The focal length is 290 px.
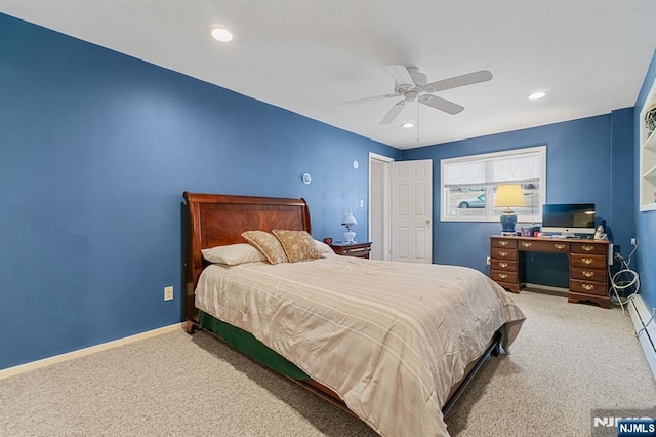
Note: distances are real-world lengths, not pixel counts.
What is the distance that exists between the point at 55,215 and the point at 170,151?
3.39ft

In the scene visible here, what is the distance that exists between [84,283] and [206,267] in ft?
2.98

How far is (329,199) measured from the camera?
14.5 feet

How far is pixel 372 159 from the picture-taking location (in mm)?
5414

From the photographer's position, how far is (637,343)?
8.13 feet

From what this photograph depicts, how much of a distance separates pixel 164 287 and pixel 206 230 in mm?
659

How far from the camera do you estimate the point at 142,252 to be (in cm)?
263

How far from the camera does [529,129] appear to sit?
4.44 metres

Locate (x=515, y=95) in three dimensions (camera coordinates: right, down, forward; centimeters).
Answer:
(212, -139, 328)

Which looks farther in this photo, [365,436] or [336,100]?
[336,100]

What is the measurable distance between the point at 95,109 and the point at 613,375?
171 inches

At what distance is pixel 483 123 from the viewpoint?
4.26 meters

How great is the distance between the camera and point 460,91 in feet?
10.3

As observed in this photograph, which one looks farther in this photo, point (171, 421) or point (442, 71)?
point (442, 71)

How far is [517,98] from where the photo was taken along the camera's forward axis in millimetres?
3359

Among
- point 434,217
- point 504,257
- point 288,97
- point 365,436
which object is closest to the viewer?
point 365,436

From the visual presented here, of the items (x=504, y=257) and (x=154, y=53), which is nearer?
(x=154, y=53)

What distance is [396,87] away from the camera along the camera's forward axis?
2557mm

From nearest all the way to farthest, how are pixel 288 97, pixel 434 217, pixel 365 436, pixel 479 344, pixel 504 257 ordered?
pixel 365 436
pixel 479 344
pixel 288 97
pixel 504 257
pixel 434 217

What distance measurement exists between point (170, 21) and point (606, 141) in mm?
5174

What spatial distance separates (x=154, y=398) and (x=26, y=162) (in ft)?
6.21

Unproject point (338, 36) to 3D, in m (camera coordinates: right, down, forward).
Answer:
(0.08, -1.39, 2.21)

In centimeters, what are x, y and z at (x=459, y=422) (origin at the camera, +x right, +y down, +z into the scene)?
(71, 110, 157)
